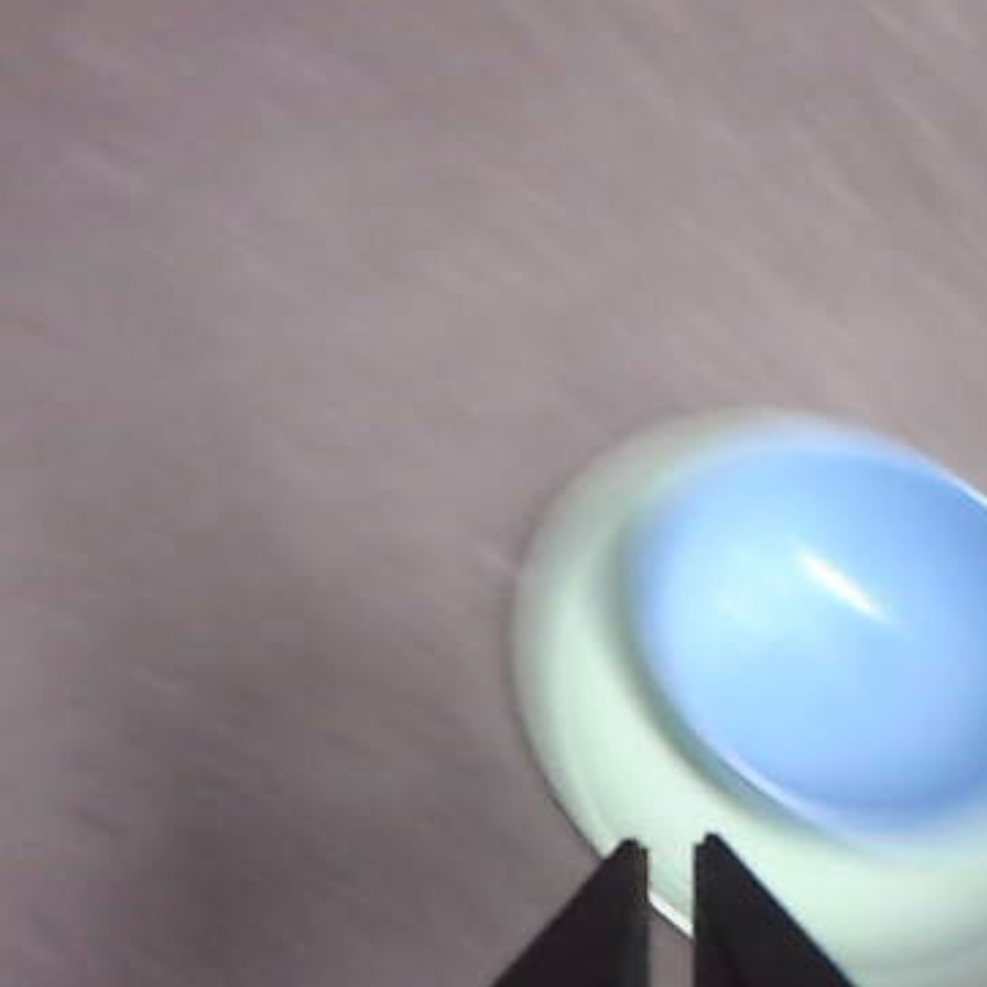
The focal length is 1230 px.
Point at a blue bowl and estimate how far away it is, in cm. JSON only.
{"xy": [855, 637], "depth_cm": 43.2}
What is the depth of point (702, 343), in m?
0.505
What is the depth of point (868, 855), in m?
0.388
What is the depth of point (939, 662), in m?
0.424
